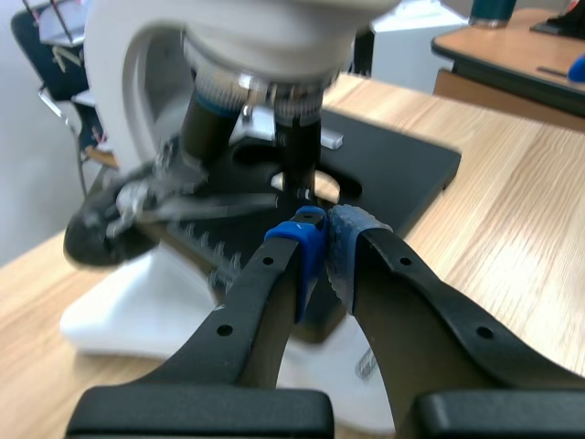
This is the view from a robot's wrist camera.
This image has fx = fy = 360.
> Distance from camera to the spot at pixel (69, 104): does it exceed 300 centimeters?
No
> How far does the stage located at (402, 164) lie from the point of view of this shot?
Roughly 18.8 centimeters from the viewpoint.
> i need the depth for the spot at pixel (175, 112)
I'd say 22.4 centimeters.
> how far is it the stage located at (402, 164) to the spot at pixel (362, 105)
Looks like 48.7 centimeters.
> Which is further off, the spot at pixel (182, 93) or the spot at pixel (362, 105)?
The spot at pixel (362, 105) is further.
